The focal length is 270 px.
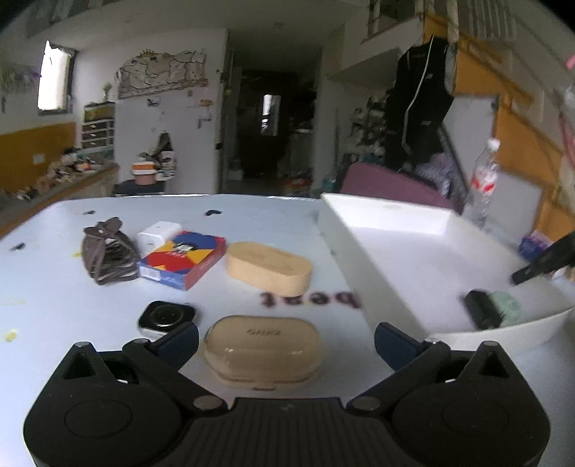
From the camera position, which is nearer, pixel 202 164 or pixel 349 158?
pixel 349 158

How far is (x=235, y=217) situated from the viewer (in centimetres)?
42.5

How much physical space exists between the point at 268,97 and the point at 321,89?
1817mm

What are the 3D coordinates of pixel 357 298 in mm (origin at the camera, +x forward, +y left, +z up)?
(261, -70, -37)

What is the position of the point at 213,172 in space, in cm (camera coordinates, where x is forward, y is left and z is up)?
(256.6, 74.9, 91.8)

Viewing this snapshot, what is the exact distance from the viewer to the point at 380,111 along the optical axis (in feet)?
5.023

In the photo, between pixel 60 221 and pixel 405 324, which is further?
pixel 60 221

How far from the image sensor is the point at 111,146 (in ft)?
7.020

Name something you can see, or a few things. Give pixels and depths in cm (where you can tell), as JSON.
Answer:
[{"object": "white tray", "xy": [359, 259], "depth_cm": 25.3}, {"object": "beige earbud case", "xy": [262, 347]}, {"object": "colourful card box", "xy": [183, 259], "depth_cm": 25.4}, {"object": "white charger", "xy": [159, 232], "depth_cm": 28.8}, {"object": "brown hair clip", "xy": [108, 252], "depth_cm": 23.7}, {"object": "wooden oval box", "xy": [268, 268], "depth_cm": 24.9}]

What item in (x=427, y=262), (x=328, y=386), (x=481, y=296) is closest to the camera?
(x=328, y=386)

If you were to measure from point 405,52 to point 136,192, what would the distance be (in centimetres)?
206.8

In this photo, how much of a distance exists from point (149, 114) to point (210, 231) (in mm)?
2609

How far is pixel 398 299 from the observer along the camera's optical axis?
0.182 meters

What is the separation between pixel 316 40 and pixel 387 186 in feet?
7.536

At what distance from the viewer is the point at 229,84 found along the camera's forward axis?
101.09 inches

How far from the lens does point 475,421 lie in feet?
0.143

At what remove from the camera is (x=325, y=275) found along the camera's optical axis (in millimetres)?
296

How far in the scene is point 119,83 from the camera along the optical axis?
187.1 centimetres
